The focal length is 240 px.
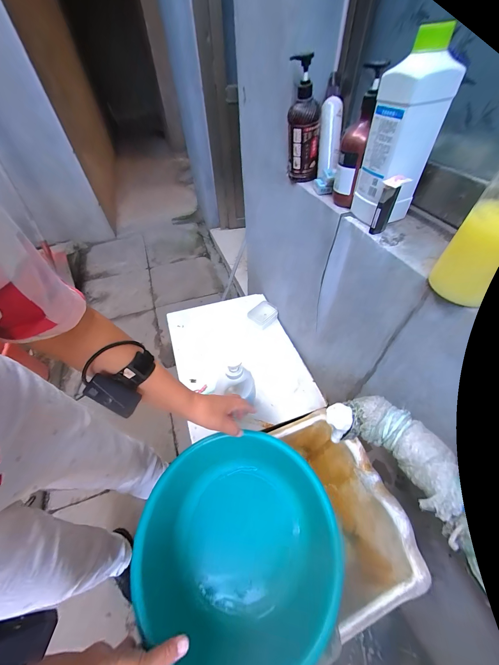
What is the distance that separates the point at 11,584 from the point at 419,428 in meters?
0.716

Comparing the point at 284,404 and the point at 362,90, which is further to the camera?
the point at 284,404

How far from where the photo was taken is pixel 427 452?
360mm

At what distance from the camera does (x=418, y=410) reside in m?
0.450

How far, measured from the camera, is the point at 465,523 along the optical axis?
1.029 feet

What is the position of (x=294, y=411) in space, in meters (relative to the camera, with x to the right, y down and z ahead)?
(0.144, 0.256, 0.774)

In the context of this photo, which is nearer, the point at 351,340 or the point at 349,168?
the point at 349,168

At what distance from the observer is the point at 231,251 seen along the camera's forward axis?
2039mm

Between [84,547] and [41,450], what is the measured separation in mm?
309

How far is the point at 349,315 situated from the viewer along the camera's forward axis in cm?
58.4

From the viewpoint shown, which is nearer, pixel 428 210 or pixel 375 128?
pixel 375 128

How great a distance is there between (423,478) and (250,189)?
1.035m

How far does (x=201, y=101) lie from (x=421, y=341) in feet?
5.772

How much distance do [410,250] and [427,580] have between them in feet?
2.137

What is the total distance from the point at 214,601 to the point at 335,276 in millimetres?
724

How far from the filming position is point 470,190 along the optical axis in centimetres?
38.0

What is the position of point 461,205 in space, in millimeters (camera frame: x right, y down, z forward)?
(349, -210, 395)

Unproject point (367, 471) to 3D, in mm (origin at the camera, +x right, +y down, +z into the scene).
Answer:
(284, 334, 577)

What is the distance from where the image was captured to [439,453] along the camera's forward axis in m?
0.357

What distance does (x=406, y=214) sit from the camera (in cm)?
47.1

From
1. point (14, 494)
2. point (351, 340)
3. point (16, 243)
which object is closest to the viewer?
point (16, 243)

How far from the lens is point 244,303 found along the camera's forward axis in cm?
106.2

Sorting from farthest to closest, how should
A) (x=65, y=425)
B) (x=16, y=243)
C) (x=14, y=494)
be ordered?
(x=65, y=425) → (x=14, y=494) → (x=16, y=243)
